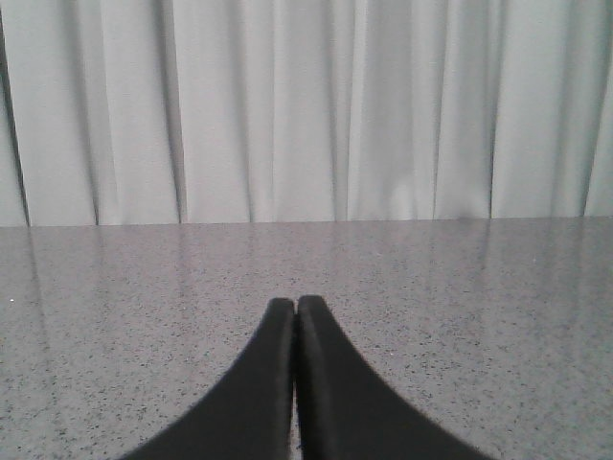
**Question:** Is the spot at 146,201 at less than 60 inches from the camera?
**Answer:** yes

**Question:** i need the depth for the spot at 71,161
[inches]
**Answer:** 29.4 inches

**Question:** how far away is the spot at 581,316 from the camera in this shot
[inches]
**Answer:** 17.3 inches

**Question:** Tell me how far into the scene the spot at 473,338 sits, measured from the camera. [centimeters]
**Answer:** 40.3 centimeters

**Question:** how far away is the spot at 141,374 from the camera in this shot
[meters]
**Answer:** 0.363 meters

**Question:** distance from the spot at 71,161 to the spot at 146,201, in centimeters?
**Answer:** 12.9 centimeters

